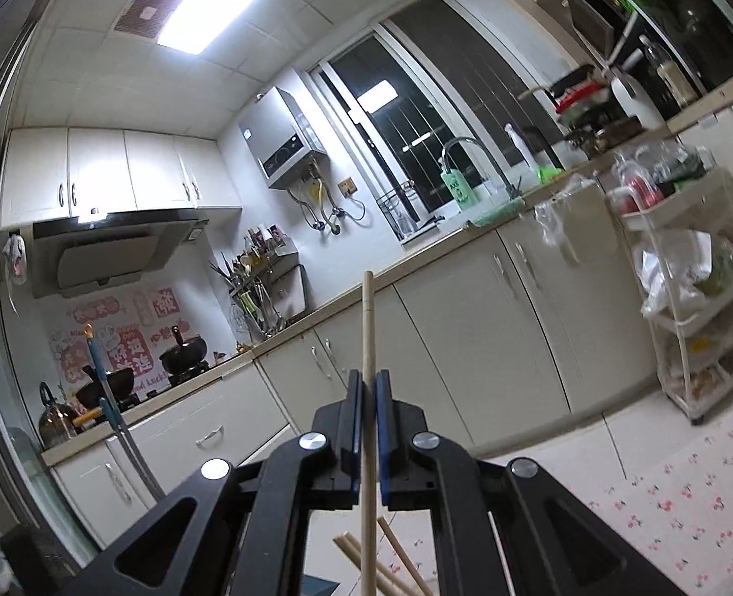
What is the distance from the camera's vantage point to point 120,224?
40.94 inches

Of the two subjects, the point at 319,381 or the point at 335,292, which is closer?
the point at 319,381

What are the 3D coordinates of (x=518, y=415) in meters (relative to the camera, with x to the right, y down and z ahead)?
(0.526, 0.405, 0.935)

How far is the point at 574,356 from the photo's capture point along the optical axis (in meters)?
0.81

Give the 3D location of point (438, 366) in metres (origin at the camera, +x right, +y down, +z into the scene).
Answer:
(0.241, 0.231, 1.016)

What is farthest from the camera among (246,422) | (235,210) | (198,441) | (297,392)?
(235,210)

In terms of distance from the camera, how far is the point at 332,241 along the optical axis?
1.70 metres

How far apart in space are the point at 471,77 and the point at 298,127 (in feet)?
3.23

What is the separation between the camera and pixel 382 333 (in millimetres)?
1073

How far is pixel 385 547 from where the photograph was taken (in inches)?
12.81

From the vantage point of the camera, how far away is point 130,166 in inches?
49.29

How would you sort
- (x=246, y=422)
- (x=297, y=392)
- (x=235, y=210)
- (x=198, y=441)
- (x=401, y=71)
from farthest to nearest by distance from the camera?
(x=235, y=210)
(x=401, y=71)
(x=297, y=392)
(x=246, y=422)
(x=198, y=441)

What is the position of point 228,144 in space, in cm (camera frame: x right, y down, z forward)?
(-97.9, -109.8, 188.1)

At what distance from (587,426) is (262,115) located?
2.16 meters

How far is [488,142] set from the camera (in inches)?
53.74

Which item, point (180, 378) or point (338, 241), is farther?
point (338, 241)

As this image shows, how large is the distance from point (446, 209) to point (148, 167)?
5.527 ft

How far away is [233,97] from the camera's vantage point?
1642mm

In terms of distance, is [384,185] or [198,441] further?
[384,185]

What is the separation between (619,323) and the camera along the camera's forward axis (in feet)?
2.34

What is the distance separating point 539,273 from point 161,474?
1.36 metres

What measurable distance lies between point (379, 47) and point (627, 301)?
1895 millimetres

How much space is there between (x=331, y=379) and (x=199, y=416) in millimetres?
547
